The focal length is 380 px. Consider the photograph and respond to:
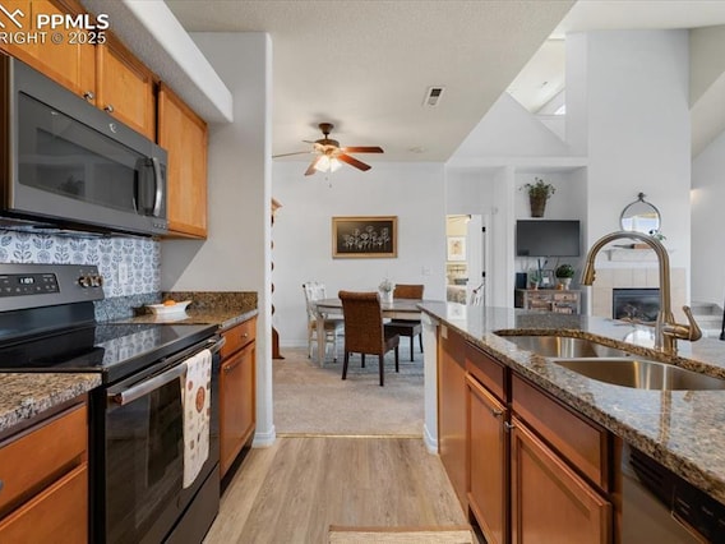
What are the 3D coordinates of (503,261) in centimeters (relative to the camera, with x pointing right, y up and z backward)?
(222, 17, -609)

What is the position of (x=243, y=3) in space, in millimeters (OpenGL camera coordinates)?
(-667, 1502, -2144)

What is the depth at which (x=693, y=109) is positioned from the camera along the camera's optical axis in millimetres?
5714

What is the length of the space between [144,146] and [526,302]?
5361mm

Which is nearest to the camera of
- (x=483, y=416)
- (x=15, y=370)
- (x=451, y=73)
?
(x=15, y=370)

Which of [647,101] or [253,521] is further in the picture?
[647,101]

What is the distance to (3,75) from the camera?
3.31 feet

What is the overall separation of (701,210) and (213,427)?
797 centimetres

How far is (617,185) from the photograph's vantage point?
5758mm

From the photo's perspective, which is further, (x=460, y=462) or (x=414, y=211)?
(x=414, y=211)

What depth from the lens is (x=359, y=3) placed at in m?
2.14

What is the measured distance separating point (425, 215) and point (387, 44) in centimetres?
333

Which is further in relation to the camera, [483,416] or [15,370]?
[483,416]

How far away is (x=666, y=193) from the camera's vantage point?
5748mm

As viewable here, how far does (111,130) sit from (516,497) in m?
1.92

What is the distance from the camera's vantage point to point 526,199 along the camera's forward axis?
618 centimetres

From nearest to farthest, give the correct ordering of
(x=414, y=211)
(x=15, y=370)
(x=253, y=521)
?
1. (x=15, y=370)
2. (x=253, y=521)
3. (x=414, y=211)

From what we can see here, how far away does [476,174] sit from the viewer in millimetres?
6424

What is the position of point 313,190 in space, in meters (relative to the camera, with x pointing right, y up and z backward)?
(-0.73, 1.21, -5.72)

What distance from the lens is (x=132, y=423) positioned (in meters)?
1.07

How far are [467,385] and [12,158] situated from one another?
5.64 ft

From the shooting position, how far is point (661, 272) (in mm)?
1259

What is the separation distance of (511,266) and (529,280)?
0.34m
